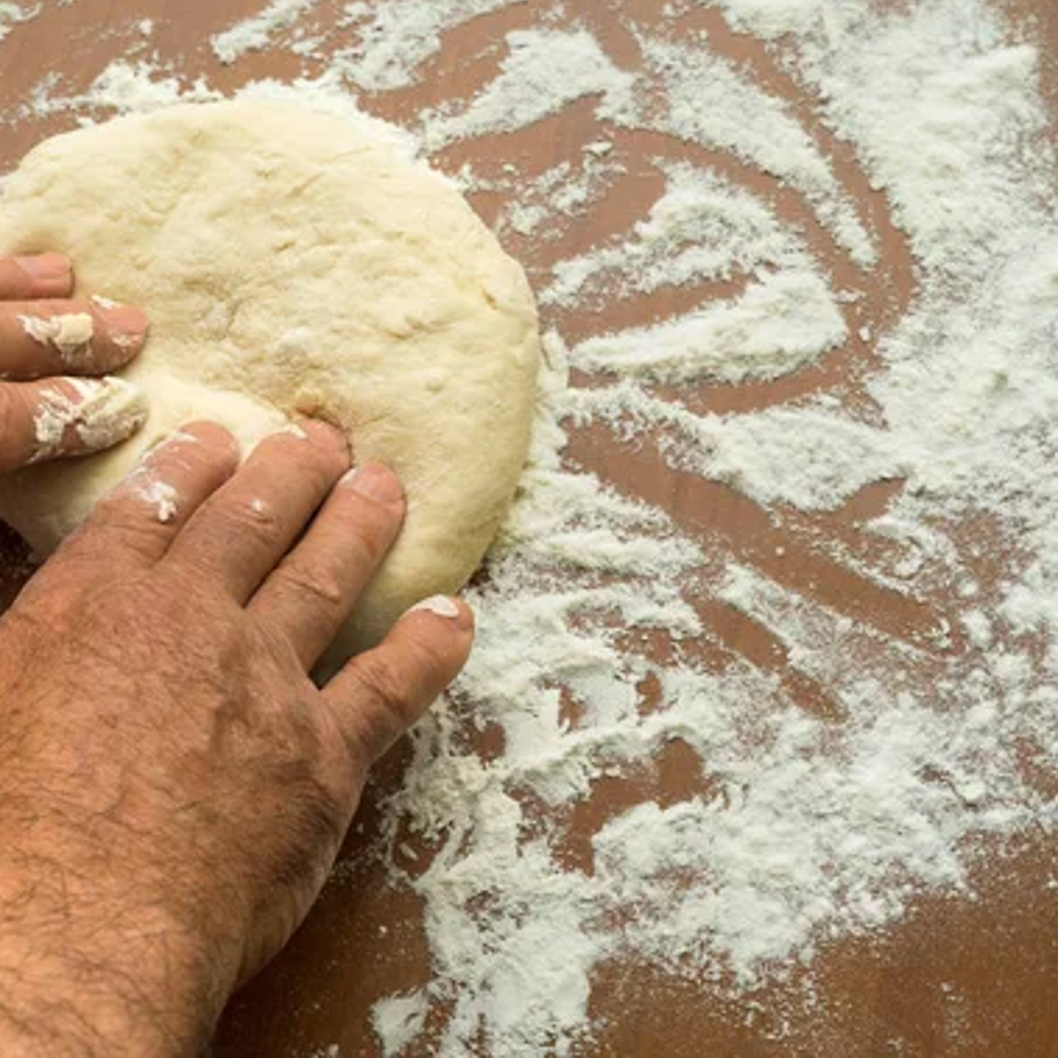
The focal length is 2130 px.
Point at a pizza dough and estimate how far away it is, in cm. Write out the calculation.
Position in the image: (288, 316)
Endpoints: (32, 154), (523, 462)
Apparent size = sqrt((523 - 32)**2 + (462 - 154)**2) = 580 px
Real size ~ 15.5 cm
Depth = focal length * real size / apparent size = 2130 * 15.5 / 580 = 56.9 cm
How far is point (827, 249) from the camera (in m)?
0.597
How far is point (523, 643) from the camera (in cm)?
57.4
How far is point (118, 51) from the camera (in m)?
0.637
